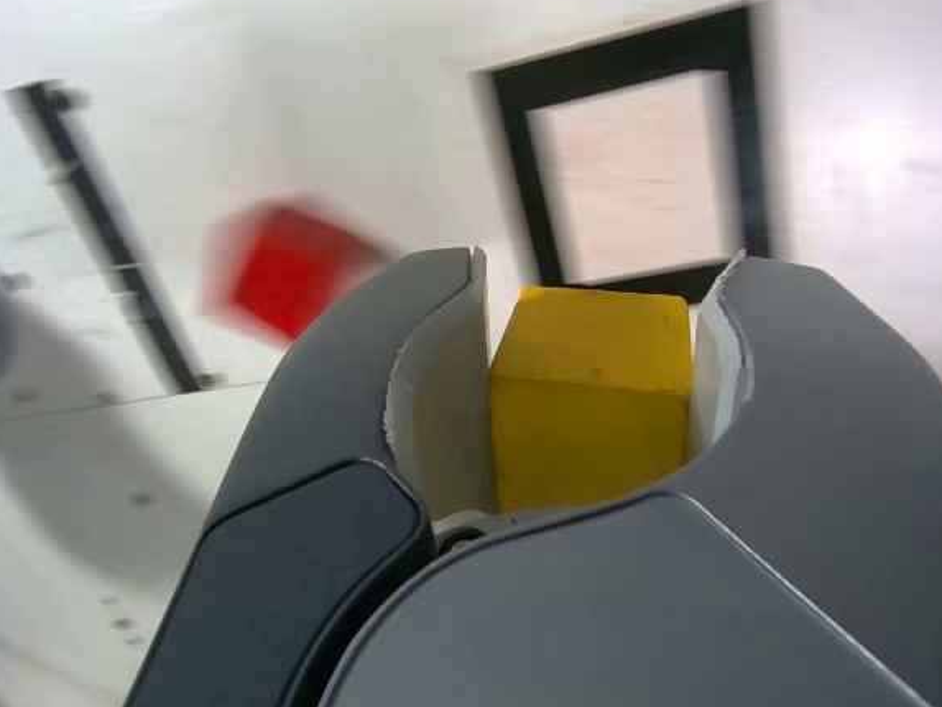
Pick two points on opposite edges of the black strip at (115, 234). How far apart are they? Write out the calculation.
Actual size ≈ 14.1 cm
Edges: (30, 85), (195, 373)
Size in pixels = √((195 - 30)² + (373 - 85)²) = 332 px
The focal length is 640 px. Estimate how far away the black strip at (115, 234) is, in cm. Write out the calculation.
Distance from the camera = focal length × actual size / size in pixels = 640 × 14.1 / 332 = 27.2 cm
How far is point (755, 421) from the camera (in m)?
0.07
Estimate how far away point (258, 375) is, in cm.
30.7
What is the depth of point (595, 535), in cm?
6.0
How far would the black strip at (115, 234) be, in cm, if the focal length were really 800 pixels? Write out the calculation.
Distance from the camera = focal length × actual size / size in pixels = 800 × 14.1 / 332 = 34.0 cm
